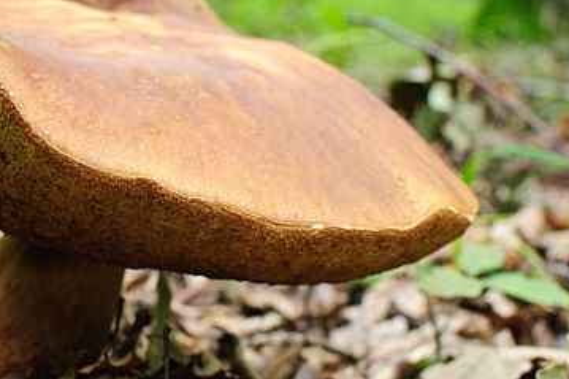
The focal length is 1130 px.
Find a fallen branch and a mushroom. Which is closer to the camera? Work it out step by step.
Fallen branch: at (465, 73), depth: about 44.1 cm
Mushroom: at (118, 135), depth: about 23.3 cm
Comparison: 23.3 < 44.1
Answer: mushroom
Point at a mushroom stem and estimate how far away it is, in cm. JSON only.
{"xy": [26, 311], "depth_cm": 28.9}
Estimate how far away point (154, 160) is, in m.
0.231
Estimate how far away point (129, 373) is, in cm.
29.1
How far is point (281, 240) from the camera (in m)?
0.238
